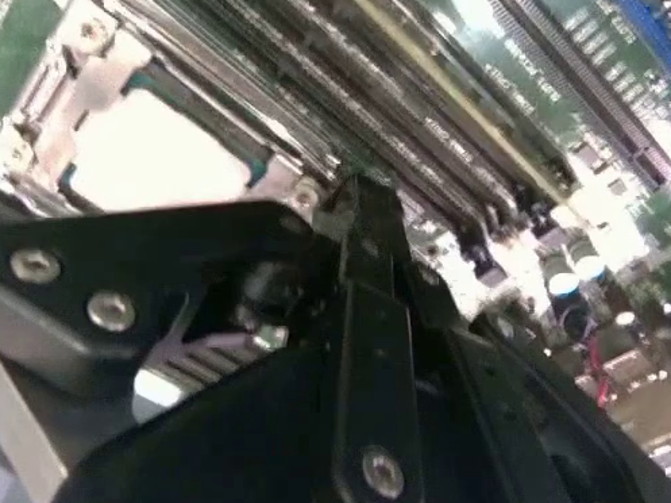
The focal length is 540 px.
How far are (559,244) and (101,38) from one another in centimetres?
13.0

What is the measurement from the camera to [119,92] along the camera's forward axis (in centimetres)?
13.6

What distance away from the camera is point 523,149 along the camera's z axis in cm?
14.5

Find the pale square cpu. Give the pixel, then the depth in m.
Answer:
(153, 164), 0.148 m

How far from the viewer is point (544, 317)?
0.186 meters

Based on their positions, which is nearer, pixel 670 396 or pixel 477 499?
pixel 477 499

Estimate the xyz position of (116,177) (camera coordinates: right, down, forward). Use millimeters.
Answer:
(-63, -21, 151)

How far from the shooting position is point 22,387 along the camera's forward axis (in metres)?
0.070

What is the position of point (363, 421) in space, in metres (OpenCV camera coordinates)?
(0.004, 0.022, 0.072)

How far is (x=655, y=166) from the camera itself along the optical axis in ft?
0.454

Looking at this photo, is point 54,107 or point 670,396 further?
point 670,396

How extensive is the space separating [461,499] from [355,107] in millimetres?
99

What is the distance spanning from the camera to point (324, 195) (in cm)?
15.6

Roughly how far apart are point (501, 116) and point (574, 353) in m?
0.096

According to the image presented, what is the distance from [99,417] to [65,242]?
0.087ft

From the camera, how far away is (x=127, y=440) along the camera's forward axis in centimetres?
6.3

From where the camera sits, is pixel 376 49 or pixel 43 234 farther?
pixel 376 49

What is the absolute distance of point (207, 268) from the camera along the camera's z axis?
0.095 m
